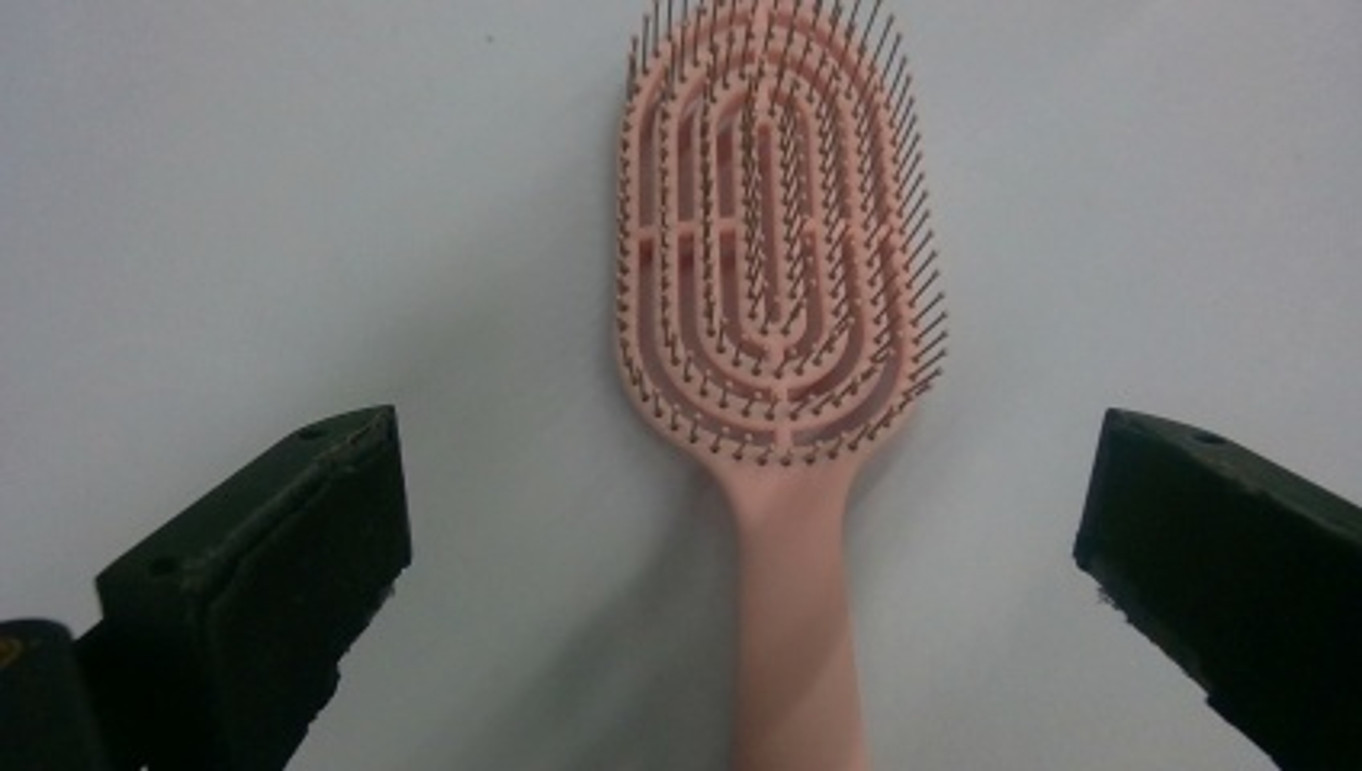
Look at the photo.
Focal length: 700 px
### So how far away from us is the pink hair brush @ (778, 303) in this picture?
6.3 in

